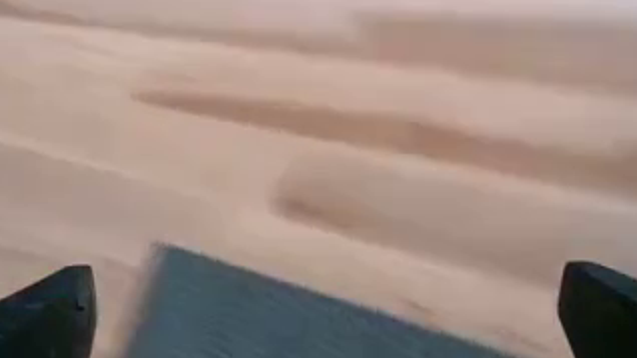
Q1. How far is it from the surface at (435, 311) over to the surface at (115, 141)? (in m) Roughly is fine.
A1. 0.21

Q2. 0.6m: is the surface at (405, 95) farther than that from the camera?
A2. no

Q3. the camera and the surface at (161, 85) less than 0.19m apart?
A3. no

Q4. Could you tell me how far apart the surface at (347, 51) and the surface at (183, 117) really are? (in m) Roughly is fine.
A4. 0.10

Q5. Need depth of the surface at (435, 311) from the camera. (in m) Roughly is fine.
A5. 0.27

